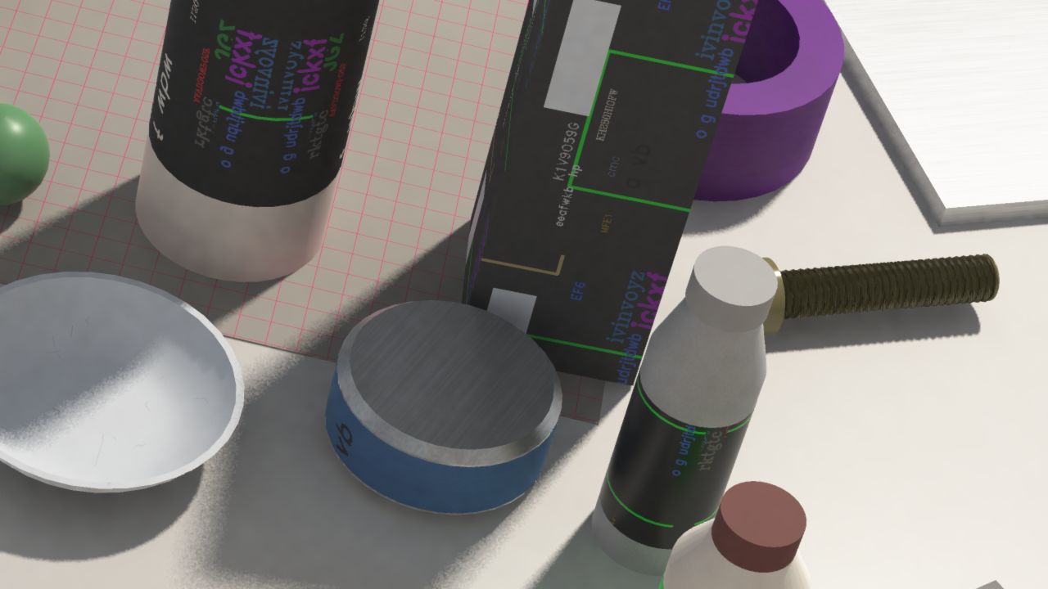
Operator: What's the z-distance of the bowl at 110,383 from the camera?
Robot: Approximately 1.30 metres.
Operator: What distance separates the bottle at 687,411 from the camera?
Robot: The camera is 1.24 metres from the bottle at 687,411.
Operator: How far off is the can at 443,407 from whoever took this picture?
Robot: The can at 443,407 sits about 1.28 metres away.
